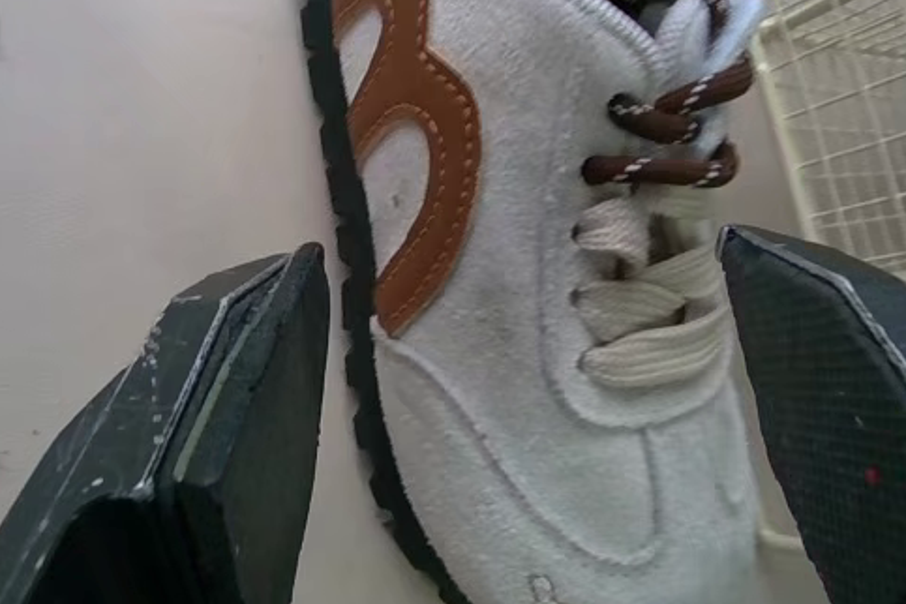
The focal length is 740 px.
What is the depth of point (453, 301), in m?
0.141
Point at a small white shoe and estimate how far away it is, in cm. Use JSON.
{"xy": [518, 239], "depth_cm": 13.5}
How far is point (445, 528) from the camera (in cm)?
14.1
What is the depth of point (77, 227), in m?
0.149
